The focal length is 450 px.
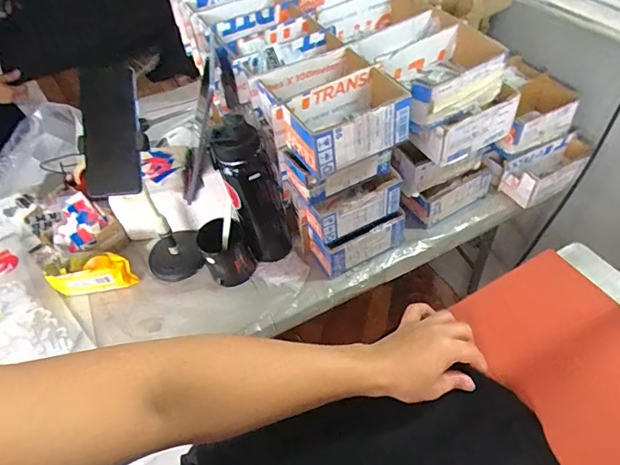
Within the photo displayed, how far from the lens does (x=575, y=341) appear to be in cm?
53.4

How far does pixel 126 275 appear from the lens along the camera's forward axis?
2.655ft

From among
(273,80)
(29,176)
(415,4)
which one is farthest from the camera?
(29,176)

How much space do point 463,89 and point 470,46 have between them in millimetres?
165

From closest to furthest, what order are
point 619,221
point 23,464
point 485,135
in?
1. point 23,464
2. point 485,135
3. point 619,221

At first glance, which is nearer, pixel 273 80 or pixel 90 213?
pixel 273 80

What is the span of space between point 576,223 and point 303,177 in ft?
2.193

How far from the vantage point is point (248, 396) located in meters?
0.377

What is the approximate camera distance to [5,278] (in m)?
0.848

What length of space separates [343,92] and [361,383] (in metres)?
0.405

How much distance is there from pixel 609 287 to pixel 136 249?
2.670 ft

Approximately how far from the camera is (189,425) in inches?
13.82

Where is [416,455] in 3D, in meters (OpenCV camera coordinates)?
(0.112, 0.234, 0.468)

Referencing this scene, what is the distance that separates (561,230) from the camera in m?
0.989

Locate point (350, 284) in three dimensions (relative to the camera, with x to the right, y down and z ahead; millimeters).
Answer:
(72, 92, 788)

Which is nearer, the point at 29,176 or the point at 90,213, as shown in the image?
the point at 90,213

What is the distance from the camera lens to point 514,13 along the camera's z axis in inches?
37.48

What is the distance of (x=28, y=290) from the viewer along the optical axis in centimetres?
82.7

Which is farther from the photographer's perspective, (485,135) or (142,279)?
(142,279)

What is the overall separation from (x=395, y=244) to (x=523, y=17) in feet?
1.901

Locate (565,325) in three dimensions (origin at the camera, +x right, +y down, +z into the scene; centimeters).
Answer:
(31.6, 11.5, 54.8)

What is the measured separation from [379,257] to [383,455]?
0.392 m

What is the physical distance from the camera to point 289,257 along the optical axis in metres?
0.834
